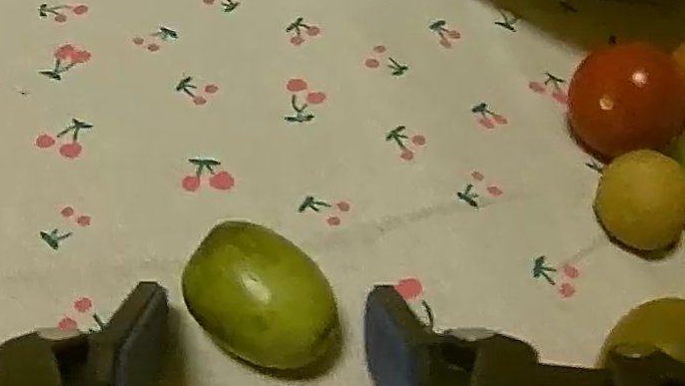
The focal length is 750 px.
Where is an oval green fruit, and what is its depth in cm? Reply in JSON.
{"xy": [257, 295], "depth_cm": 14.9}
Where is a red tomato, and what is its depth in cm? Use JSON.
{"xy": [625, 96], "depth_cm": 19.2}
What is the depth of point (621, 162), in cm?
18.0
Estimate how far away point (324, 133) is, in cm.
21.0
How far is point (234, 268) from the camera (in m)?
0.152
